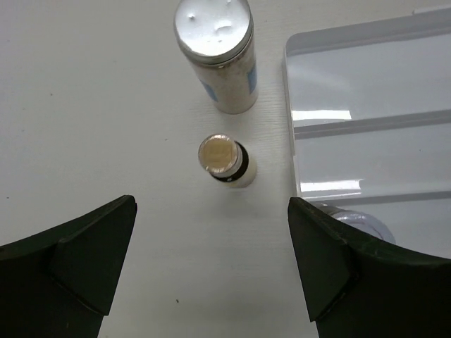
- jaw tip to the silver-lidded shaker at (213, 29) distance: 12.7 cm.
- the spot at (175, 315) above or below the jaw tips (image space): Below.
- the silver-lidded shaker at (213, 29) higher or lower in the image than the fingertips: Higher.
